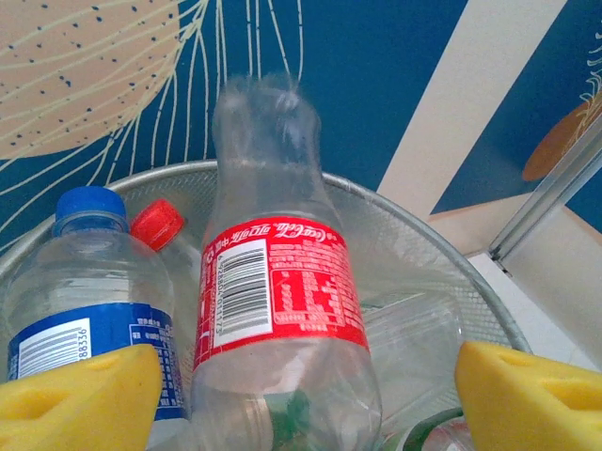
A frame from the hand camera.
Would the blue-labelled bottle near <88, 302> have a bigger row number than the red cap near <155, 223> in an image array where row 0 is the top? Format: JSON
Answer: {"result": "yes"}
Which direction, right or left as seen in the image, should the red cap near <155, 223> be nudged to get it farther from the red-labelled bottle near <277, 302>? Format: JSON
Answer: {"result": "left"}
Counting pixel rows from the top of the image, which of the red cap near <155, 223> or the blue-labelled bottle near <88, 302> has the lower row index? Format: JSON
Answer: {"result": "the red cap"}
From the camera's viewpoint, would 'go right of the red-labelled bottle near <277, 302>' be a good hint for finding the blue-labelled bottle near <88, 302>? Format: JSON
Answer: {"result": "no"}
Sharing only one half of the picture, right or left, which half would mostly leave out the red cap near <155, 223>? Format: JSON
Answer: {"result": "right"}
